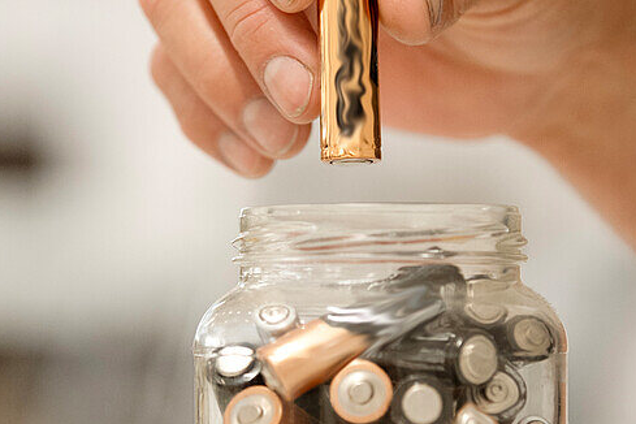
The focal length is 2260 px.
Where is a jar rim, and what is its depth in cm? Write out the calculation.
Position in the image: (380, 230)
Opposite edges: (239, 230), (520, 230)
Size in the image = 520 - 239 = 281 px
Physical size ~ 6.6 cm
Distance = focal length * physical size / size in the image = 2260 * 6.6 / 281 = 53.1 cm
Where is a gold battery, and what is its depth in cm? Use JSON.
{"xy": [349, 57], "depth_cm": 52.5}
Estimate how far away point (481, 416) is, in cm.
49.7
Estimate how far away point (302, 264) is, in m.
0.532
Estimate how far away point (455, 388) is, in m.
0.499
